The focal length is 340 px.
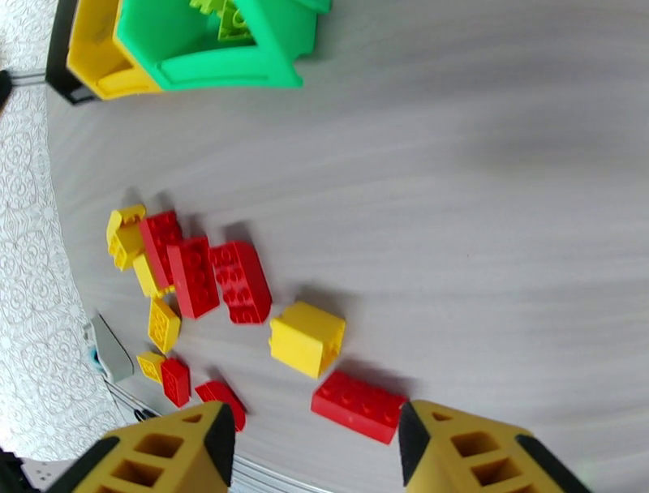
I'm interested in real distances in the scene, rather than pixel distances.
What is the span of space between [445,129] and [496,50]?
0.178 feet

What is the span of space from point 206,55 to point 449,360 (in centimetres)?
23.7

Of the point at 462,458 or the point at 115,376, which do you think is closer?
the point at 462,458

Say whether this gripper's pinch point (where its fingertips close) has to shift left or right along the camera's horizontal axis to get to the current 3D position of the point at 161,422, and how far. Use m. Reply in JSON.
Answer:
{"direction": "left", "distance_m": 0.043}

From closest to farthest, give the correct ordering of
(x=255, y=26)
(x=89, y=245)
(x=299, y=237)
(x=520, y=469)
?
(x=520, y=469) → (x=255, y=26) → (x=299, y=237) → (x=89, y=245)

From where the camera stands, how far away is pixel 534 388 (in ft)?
0.553

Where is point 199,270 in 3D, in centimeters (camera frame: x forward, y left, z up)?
(27.6, 10.3, -1.7)

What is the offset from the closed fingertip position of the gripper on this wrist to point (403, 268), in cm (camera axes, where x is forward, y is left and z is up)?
(10.6, -4.6, 3.8)

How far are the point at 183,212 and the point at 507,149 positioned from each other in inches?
10.08

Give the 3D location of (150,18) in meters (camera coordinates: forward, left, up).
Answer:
(0.164, 0.116, 0.157)

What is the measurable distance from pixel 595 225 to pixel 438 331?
11.4 centimetres

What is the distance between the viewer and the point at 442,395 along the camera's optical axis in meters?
0.204

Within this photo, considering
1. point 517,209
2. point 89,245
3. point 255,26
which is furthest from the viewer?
point 89,245

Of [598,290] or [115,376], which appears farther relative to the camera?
[115,376]

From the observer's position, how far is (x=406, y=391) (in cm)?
21.8

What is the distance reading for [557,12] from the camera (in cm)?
10.3

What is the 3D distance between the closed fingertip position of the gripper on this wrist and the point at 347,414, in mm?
136

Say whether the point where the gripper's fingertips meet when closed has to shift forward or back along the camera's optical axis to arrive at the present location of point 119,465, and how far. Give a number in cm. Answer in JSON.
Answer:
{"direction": "back", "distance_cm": 3.9}

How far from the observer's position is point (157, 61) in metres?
0.186

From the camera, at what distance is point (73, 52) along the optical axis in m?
0.204

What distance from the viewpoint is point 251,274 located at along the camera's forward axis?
9.56 inches

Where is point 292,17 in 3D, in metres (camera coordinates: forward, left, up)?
(0.145, 0.015, 0.120)

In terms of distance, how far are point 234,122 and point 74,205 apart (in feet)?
1.357

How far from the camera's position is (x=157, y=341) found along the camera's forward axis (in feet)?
1.138

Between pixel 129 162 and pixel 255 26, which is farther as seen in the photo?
pixel 129 162

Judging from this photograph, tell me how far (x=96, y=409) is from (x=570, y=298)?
897 millimetres

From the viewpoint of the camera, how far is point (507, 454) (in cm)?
5.4
